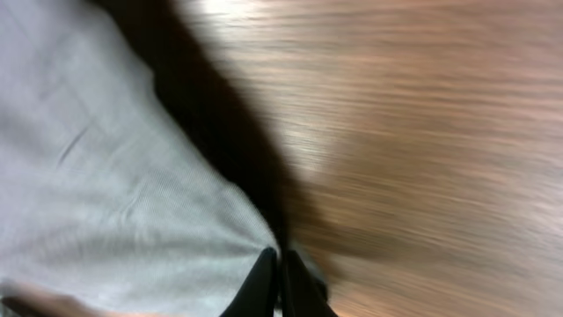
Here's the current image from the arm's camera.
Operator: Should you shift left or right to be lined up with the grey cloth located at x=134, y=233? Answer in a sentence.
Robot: With respect to the fingers, the grey cloth located at x=134, y=233 is located on the left.
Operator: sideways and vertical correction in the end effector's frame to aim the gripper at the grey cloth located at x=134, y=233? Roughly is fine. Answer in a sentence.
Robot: To center the grey cloth located at x=134, y=233 on the tool axis, the gripper moves 7 cm to the left and 2 cm down.
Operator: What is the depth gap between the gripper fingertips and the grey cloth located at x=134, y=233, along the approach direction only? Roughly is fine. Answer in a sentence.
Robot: Depth-wise, along the approach, the grey cloth located at x=134, y=233 lies in front of the fingers by 4 cm.
